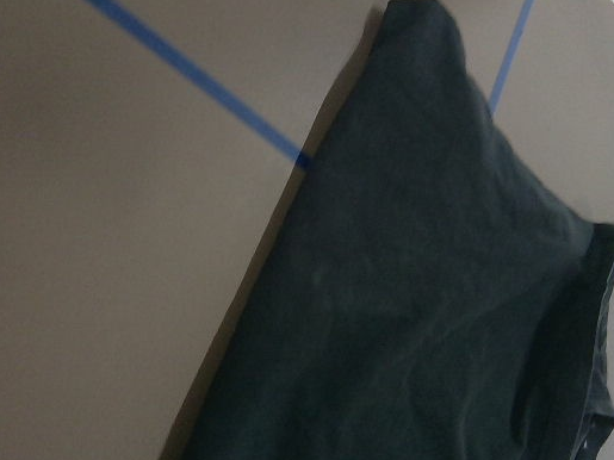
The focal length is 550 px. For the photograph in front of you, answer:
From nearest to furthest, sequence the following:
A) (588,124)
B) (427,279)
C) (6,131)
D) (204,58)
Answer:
1. (6,131)
2. (204,58)
3. (427,279)
4. (588,124)

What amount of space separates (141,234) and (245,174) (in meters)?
0.066

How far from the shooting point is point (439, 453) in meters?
0.373

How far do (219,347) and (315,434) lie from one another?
7.8 centimetres

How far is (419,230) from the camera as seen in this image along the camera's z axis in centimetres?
35.7

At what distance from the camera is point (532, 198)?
0.419 meters

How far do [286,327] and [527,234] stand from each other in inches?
8.49

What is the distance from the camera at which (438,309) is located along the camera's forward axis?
371 millimetres

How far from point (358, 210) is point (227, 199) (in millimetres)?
83

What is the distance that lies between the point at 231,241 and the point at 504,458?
0.911 ft

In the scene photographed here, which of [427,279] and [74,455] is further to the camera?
[427,279]

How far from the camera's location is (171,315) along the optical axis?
0.273 m

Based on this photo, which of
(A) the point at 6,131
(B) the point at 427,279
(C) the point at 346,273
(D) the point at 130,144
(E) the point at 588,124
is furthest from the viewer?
(E) the point at 588,124

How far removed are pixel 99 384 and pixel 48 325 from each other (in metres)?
0.035

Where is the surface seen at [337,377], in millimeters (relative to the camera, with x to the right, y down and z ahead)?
(18, 86, 323)

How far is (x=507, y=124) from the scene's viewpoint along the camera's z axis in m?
0.446

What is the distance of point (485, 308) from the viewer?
40.4cm

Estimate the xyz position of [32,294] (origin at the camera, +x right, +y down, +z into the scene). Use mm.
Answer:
(-116, 28, 238)

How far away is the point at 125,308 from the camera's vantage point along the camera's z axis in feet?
0.854

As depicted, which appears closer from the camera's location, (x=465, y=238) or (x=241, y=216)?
(x=241, y=216)

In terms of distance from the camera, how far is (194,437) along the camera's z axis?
27.4cm

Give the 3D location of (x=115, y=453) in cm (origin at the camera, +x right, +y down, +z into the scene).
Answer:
(-8.7, 10.1, 25.2)

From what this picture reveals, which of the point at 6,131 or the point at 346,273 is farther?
the point at 346,273
